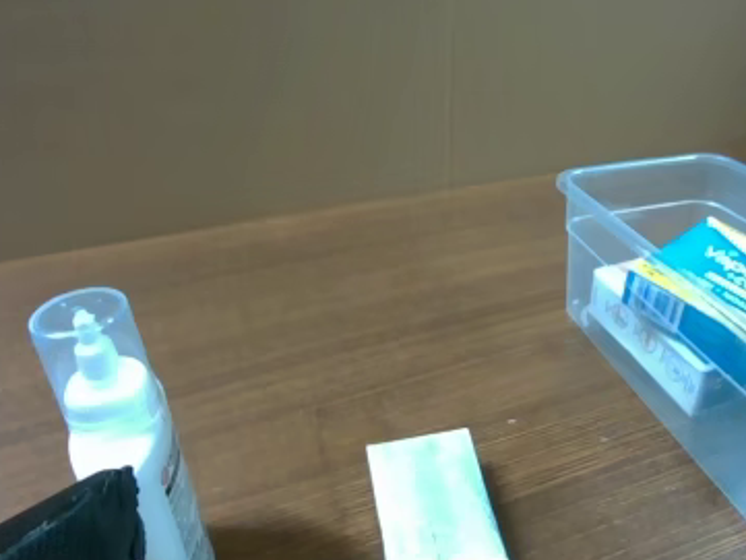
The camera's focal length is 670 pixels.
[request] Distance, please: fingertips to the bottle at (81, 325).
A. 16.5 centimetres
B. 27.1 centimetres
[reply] A
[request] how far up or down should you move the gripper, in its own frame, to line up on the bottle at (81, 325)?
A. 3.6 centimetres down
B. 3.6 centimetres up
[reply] A
